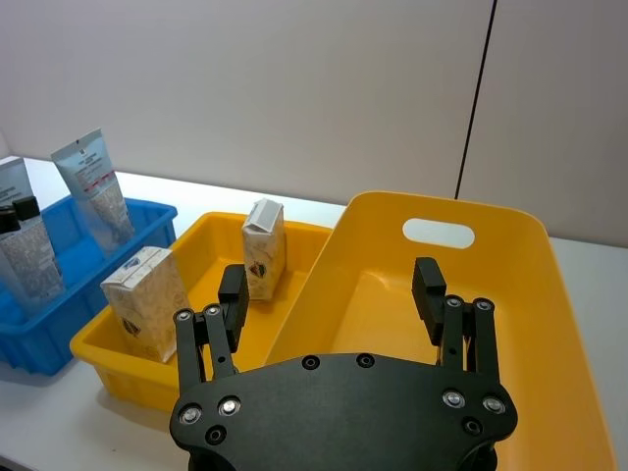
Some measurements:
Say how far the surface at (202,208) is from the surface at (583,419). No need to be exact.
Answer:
Approximately 572mm.
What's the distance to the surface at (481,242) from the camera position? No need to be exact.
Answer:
Approximately 435mm.
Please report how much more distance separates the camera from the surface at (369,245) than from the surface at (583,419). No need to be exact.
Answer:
Approximately 243mm.
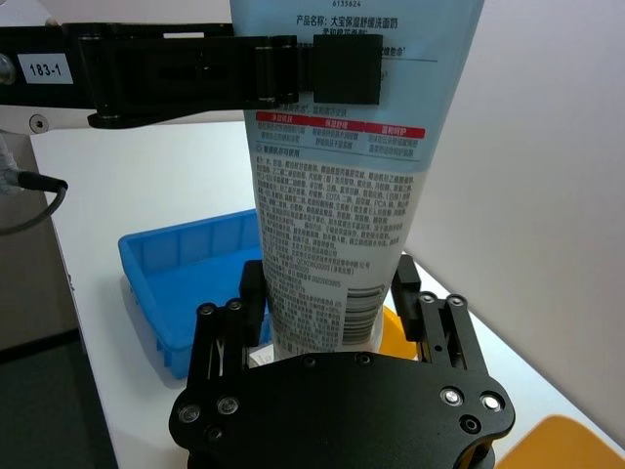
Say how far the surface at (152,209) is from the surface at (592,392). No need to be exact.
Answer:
Approximately 673mm.
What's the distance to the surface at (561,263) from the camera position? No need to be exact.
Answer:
Approximately 466mm.
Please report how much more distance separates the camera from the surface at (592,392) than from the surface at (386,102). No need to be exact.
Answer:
Approximately 373mm.
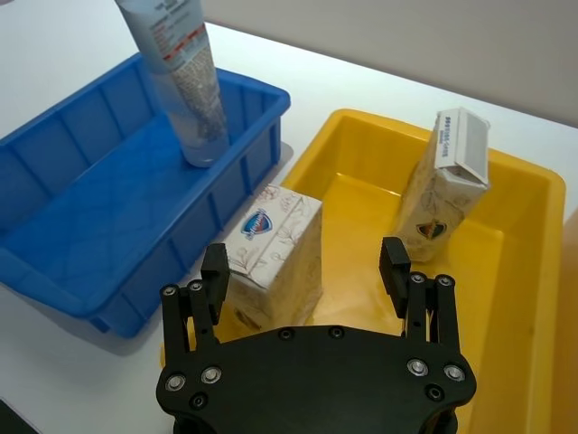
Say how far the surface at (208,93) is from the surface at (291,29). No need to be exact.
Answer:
Approximately 256mm.
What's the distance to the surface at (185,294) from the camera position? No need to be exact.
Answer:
Approximately 157mm.
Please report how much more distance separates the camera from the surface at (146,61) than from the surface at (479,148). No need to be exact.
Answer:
Approximately 40mm.
